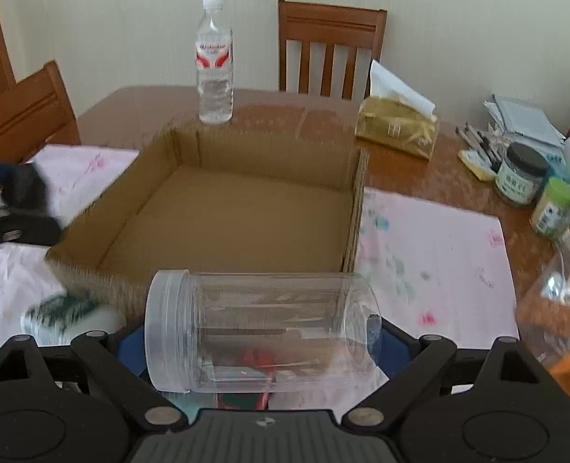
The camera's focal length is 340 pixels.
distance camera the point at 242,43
120 cm
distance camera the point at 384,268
35 cm
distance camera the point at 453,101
117 cm
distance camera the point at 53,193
42 cm
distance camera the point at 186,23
117 cm
